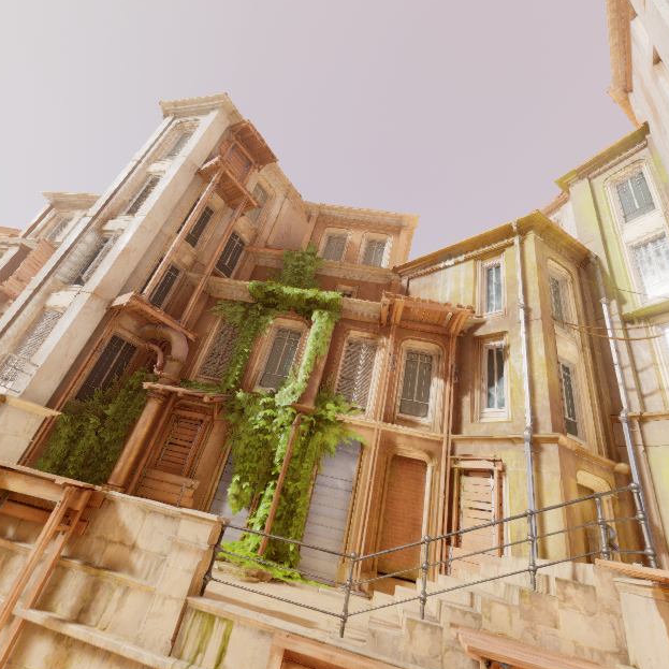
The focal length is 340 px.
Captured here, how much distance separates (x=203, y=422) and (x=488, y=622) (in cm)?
967

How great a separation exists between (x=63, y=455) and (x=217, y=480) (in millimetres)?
4574

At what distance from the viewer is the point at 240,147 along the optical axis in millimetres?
17868

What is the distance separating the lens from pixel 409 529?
1022 centimetres

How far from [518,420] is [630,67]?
17.2 m

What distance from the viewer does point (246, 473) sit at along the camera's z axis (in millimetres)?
10527

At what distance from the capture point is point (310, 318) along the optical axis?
1368 cm

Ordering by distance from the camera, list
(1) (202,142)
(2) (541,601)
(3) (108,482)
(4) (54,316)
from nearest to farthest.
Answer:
(2) (541,601) < (3) (108,482) < (4) (54,316) < (1) (202,142)

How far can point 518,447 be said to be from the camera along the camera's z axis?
9497 mm

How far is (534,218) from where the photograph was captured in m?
12.9

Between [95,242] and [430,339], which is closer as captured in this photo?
[430,339]

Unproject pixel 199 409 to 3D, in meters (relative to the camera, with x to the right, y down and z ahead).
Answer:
(-4.77, 2.65, 12.11)

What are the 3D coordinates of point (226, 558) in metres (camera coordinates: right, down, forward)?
(-2.79, 5.79, 8.82)

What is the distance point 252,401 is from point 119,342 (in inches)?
223

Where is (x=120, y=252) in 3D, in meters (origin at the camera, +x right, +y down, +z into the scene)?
(-7.79, -2.98, 12.58)

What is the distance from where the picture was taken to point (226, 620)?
15.6 ft

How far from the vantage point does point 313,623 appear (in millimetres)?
5573

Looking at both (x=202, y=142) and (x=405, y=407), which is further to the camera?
(x=202, y=142)

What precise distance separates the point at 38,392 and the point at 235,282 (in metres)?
7.19

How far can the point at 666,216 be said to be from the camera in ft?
41.5

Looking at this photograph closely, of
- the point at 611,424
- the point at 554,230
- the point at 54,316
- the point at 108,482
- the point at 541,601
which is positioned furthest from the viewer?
the point at 554,230

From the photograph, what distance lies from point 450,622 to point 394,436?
266 inches

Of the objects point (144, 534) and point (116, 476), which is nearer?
point (144, 534)
